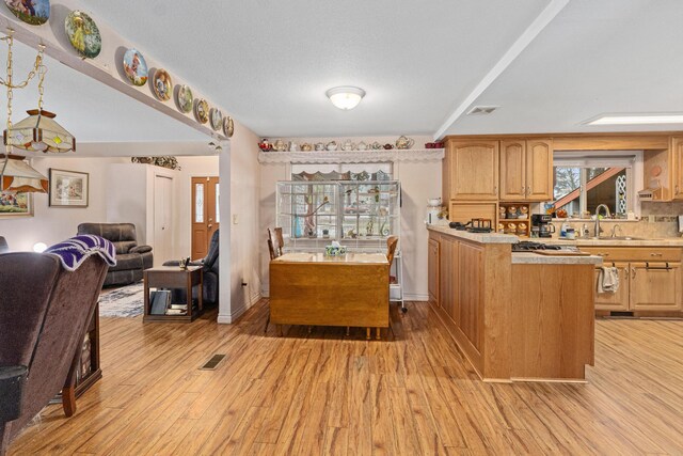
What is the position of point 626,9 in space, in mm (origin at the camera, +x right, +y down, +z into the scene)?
(1354, -1038, 1637)

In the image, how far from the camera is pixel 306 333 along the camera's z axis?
11.0 ft

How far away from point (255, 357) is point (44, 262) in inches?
71.7

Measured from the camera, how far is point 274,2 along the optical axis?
174cm

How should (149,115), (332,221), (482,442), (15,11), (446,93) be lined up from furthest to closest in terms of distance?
(332,221) → (149,115) → (446,93) → (482,442) → (15,11)

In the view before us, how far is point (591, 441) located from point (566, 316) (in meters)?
0.81

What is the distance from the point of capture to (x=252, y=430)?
183 cm

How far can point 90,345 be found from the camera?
2.32 metres

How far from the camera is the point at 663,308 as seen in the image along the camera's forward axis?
12.3 ft

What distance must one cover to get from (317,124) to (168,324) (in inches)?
108

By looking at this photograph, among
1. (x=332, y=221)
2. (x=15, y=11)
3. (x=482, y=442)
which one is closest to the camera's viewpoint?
(x=15, y=11)

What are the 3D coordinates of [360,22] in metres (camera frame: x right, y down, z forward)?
(0.10, -1.14, 1.92)

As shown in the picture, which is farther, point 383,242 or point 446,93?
point 383,242

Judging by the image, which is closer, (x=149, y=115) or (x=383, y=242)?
(x=149, y=115)

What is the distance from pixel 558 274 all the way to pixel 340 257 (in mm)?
1809

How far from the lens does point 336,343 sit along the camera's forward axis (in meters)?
3.09

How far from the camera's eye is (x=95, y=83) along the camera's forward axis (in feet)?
9.25

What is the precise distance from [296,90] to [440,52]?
1.23 m

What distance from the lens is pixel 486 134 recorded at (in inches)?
162

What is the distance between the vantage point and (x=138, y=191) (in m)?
6.44

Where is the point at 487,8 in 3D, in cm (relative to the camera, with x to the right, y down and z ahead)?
(75, -113, 178)

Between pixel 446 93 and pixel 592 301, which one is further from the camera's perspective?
pixel 446 93

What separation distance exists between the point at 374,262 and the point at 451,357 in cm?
102
